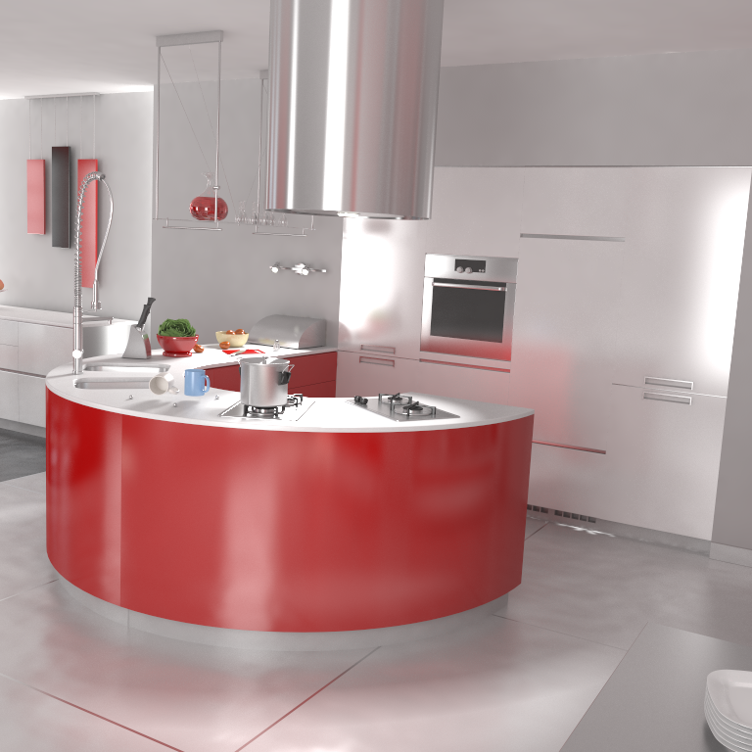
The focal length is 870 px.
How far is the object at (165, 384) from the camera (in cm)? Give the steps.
Endpoints: (149, 388), (178, 389)
Actual span ≈ 11.8 cm
Span in the image = √((178 − 149)² + (389 − 388)²) = 29 px
Depth = focal length × actual span / span in the image = 870 × 11.8 / 29 = 354.0 cm
